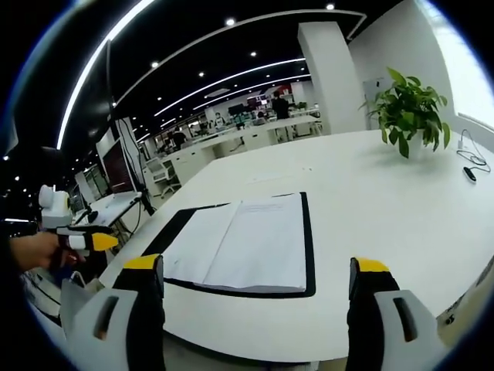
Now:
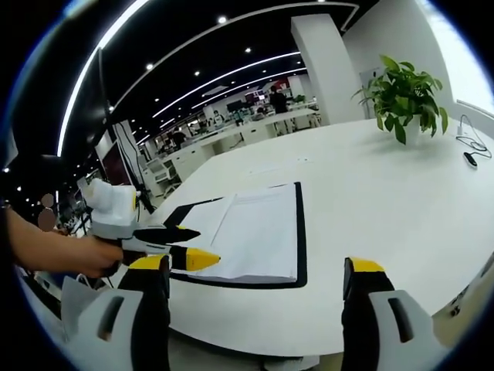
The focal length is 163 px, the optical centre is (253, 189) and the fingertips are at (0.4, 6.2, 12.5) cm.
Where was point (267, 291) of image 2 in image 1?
[276, 300]
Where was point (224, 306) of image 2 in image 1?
[231, 314]
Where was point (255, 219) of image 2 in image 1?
[262, 228]
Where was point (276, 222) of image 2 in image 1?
[284, 232]
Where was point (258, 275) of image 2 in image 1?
[267, 285]
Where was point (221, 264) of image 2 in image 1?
[229, 274]
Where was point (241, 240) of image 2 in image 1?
[249, 250]
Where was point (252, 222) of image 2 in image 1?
[259, 231]
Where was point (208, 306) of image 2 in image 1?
[215, 314]
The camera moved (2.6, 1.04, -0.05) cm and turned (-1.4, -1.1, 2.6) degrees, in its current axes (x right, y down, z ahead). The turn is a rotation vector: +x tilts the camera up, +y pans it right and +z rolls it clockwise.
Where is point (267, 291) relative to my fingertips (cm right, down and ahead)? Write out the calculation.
Match in image 1: (276, 300)
Lens distortion: too large to triangulate
Depth ~ 21.4 cm
Right of the camera ~ 2.2 cm
Down from the camera ~ 15.5 cm
Offset = (right, down, depth) - fingertips = (2.2, 15.5, 21.4) - (0.4, 6.2, 12.5) = (1.8, 9.3, 8.9) cm
Between the fingers? no
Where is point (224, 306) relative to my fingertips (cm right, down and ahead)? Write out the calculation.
Match in image 1: (231, 314)
Lens distortion: too large to triangulate
Depth ~ 20.6 cm
Right of the camera ~ -4.6 cm
Down from the camera ~ 18.4 cm
Offset = (right, down, depth) - fingertips = (-4.6, 18.4, 20.6) - (0.4, 6.2, 12.5) = (-5.0, 12.2, 8.1) cm
Between the fingers? no
